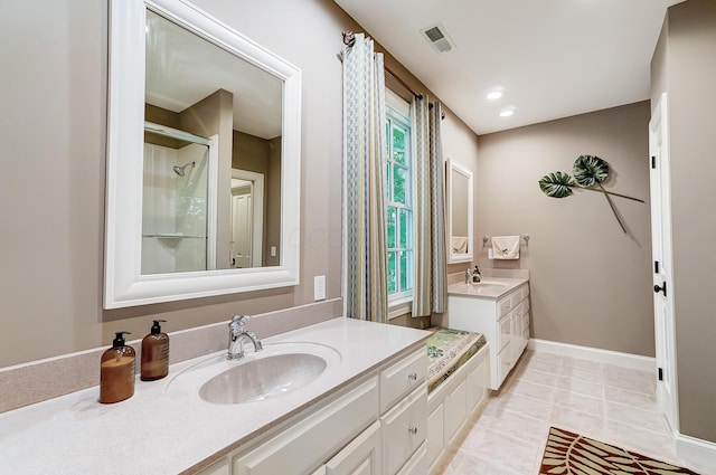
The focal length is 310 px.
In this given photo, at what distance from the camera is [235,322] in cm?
115

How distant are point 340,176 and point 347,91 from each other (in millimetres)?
498

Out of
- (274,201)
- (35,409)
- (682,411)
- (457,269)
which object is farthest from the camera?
(457,269)

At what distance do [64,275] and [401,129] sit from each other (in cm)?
239

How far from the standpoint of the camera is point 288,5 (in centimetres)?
154

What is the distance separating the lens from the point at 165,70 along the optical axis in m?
1.10

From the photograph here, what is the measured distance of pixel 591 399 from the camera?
254cm

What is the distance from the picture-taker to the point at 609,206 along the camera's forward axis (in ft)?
10.8

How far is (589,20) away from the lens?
1.98 meters

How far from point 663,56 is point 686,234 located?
1153 mm

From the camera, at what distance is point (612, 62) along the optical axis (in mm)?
2439

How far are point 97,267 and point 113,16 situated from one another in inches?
30.4

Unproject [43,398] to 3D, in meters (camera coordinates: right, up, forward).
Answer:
(-0.82, -0.42, 0.80)

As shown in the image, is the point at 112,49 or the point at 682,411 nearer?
the point at 112,49

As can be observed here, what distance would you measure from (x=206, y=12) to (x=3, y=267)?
1.09 meters

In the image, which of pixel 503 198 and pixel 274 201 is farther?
pixel 503 198

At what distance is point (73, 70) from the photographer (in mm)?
891

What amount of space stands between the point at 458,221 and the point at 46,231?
128 inches

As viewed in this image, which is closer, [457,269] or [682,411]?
[682,411]

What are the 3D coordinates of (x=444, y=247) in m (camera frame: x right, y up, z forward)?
(0.79, -0.09, 2.80)

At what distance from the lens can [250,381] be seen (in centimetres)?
111

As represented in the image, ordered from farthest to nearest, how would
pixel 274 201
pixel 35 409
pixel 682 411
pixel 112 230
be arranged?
1. pixel 682 411
2. pixel 274 201
3. pixel 112 230
4. pixel 35 409

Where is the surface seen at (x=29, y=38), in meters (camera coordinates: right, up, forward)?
(-0.88, 0.53, 0.83)
